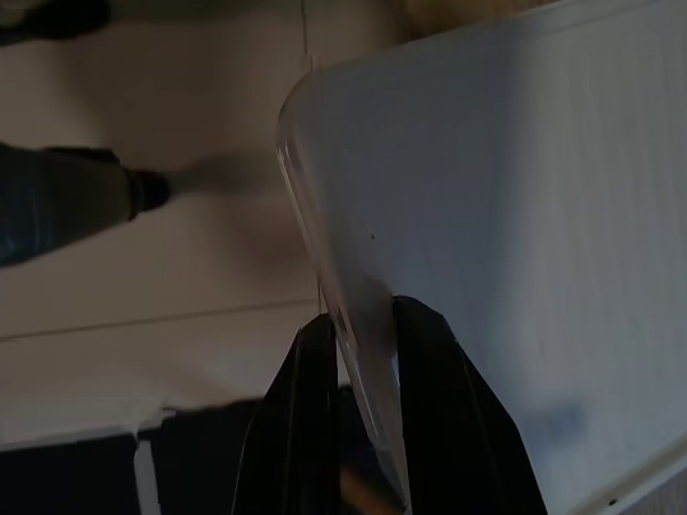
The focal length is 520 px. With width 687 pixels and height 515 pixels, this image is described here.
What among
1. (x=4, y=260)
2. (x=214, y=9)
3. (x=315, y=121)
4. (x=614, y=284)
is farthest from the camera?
(x=214, y=9)

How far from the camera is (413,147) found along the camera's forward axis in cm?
11.0

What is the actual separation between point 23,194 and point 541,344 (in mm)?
302

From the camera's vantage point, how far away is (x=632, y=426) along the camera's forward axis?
152mm

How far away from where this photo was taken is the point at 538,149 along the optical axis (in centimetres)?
12.4

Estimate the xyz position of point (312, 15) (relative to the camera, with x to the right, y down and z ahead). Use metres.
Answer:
(-0.050, -0.397, 0.829)

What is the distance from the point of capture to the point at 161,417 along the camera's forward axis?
34.85 inches

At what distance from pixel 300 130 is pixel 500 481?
66mm

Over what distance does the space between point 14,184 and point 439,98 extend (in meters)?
0.285

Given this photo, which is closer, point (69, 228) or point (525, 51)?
point (525, 51)

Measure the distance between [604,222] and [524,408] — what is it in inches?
2.08

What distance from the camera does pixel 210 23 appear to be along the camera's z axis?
803 millimetres

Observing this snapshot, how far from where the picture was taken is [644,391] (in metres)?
0.153

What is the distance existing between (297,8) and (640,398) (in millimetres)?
822

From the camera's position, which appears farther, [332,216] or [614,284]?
[614,284]

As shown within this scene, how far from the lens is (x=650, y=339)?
15.2 cm

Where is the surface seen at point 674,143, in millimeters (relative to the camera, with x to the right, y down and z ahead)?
(93, -32, 148)

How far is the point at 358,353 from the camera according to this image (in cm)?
10.5

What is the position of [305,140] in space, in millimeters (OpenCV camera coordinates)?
(-7, -22, 97)

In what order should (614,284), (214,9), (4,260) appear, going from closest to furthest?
(614,284)
(4,260)
(214,9)

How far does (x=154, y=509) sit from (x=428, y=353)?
1.013 meters

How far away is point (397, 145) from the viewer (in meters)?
0.108

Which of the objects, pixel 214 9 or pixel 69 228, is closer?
pixel 69 228
